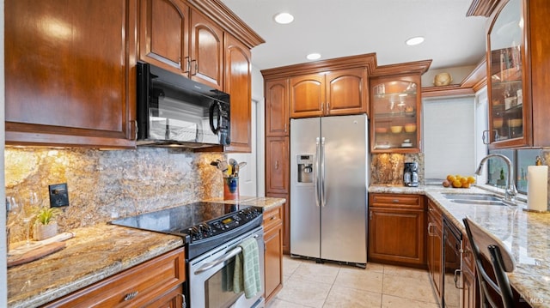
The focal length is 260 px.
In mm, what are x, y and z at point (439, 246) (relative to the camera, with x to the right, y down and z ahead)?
(1343, 758, 2158)

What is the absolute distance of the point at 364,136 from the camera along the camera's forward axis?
9.81 feet

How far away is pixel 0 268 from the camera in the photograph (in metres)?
0.60

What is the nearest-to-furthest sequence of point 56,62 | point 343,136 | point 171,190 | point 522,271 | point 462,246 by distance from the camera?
point 522,271, point 56,62, point 462,246, point 171,190, point 343,136

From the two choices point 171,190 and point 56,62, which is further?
point 171,190

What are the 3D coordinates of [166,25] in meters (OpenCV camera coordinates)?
(-0.66, -0.78, 1.60)

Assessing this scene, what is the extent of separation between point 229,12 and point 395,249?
2962mm

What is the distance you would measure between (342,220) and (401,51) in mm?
1992

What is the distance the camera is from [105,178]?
1555 mm

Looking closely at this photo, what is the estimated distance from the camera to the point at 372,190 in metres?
3.07

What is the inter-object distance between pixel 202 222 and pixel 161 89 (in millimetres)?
781

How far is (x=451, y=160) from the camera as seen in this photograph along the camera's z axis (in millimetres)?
3490

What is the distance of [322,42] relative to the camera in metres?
2.67

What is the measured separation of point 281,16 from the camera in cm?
220

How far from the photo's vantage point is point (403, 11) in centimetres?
211

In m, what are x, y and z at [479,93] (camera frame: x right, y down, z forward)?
(2.50, -0.73, 3.23)

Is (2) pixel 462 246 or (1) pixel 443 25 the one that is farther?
(1) pixel 443 25

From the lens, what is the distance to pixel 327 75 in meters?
3.23

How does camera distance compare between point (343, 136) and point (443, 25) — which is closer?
point (443, 25)

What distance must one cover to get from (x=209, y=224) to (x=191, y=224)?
98 millimetres

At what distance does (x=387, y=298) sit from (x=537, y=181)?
148 cm

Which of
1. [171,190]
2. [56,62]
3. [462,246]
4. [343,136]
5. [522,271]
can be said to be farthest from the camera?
[343,136]

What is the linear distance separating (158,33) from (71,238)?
117 centimetres
